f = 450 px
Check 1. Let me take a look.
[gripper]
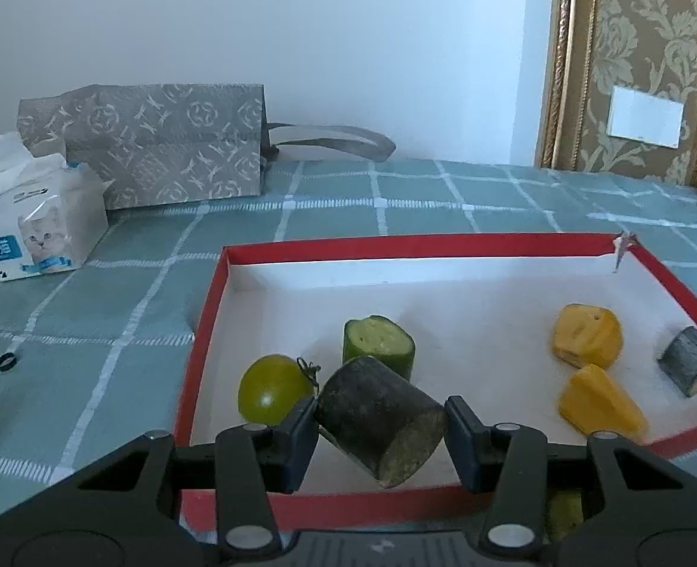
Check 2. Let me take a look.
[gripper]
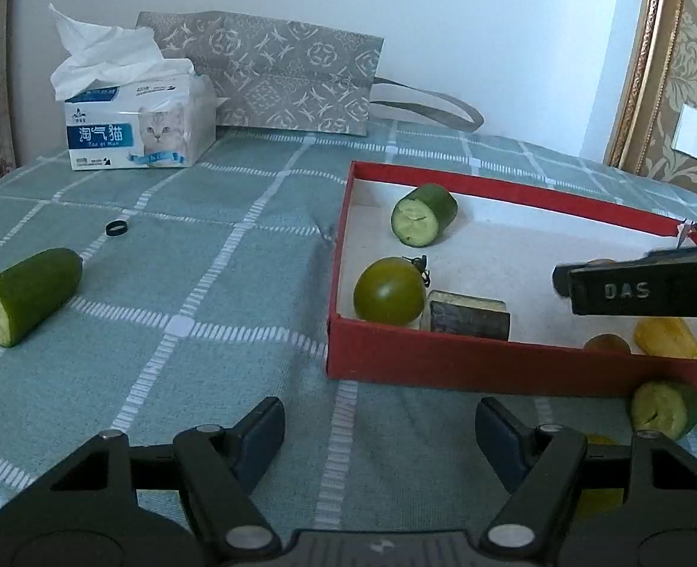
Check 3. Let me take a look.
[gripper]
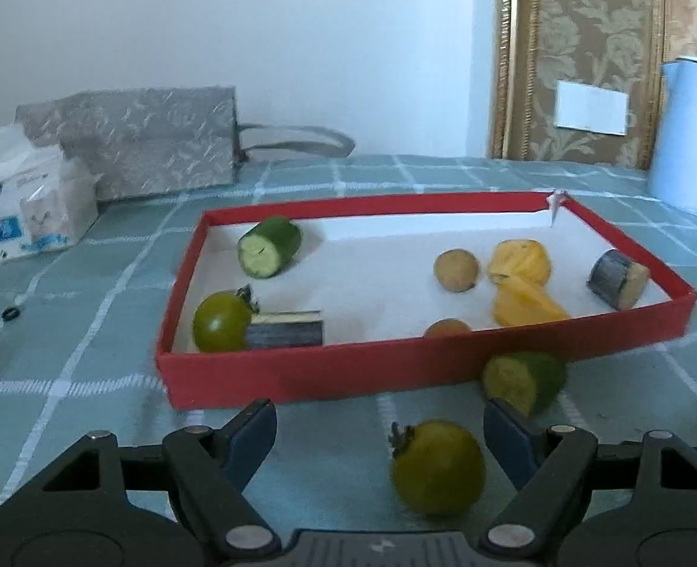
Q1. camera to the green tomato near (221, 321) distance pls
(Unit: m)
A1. About 0.210 metres

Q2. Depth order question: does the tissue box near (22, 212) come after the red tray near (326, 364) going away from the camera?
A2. Yes

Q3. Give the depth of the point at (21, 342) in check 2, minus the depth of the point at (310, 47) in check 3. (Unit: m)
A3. -0.528 metres

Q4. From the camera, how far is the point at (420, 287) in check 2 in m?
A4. About 0.202 metres

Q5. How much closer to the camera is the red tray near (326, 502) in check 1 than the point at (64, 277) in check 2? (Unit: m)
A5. 0.063 metres

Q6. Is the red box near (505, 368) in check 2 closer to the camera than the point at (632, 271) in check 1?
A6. Yes

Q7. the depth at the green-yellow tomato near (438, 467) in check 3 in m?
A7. About 0.134 metres

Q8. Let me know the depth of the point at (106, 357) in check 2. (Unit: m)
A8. About 0.185 metres

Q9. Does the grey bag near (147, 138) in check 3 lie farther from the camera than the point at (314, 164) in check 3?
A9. No

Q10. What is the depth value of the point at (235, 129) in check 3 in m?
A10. About 0.516 metres

